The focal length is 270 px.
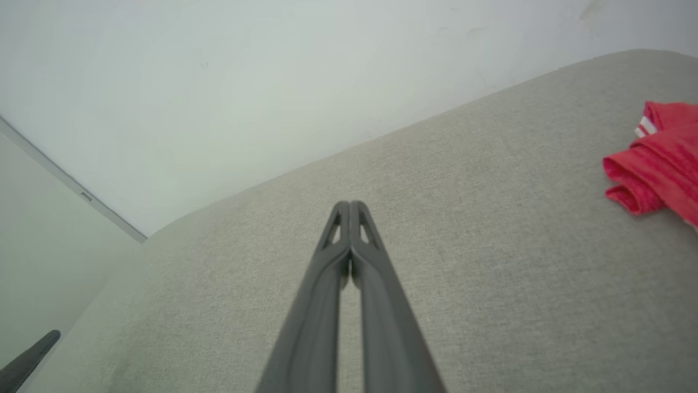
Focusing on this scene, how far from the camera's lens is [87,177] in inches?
35.05

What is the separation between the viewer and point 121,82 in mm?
659

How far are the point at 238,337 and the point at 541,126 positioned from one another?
0.400 metres

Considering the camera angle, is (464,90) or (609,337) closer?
(609,337)

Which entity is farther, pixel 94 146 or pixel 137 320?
pixel 94 146

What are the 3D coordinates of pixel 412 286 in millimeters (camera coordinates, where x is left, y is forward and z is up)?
(-54, 222, -78)

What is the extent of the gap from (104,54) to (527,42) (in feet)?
3.131

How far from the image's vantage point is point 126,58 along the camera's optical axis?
622 mm

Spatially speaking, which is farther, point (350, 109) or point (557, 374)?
point (350, 109)

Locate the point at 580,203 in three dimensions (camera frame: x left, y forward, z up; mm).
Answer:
(-188, 209, -8)

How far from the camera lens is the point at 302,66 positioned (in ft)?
1.922

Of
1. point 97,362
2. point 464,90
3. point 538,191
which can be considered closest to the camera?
point 538,191

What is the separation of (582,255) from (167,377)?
1.330ft

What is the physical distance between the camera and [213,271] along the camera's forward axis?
0.378 meters

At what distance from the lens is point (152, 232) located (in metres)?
1.027

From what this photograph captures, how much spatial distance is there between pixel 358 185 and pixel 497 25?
0.428 m

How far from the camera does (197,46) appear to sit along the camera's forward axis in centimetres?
58.8

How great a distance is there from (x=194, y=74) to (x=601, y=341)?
2.612 feet

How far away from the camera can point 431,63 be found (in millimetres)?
549

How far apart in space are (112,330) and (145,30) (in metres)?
0.618

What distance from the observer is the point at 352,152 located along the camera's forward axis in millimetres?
486

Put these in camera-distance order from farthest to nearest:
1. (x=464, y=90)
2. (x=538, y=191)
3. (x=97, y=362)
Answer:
(x=464, y=90) → (x=97, y=362) → (x=538, y=191)

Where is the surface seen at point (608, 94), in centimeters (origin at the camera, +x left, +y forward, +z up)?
(-29.7, 28.9, 11.3)
